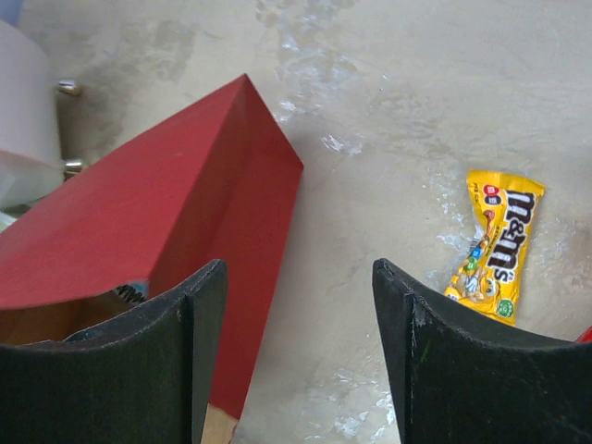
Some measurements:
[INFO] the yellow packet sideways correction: 150 millimetres to the right
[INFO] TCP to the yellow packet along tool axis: 66 millimetres
